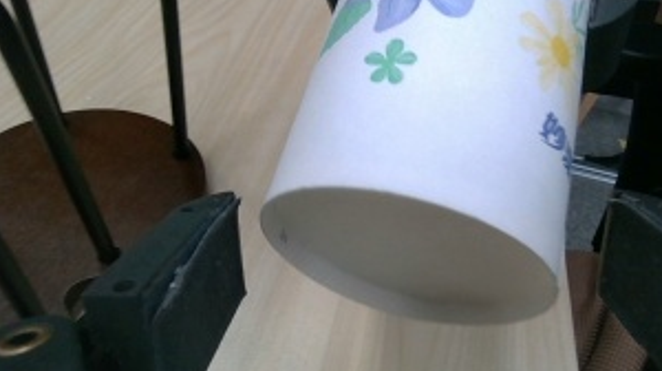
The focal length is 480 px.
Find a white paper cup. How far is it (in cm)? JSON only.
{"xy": [415, 208], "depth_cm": 7.5}
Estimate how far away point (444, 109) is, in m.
0.078
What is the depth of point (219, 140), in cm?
26.6
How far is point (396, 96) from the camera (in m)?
0.080
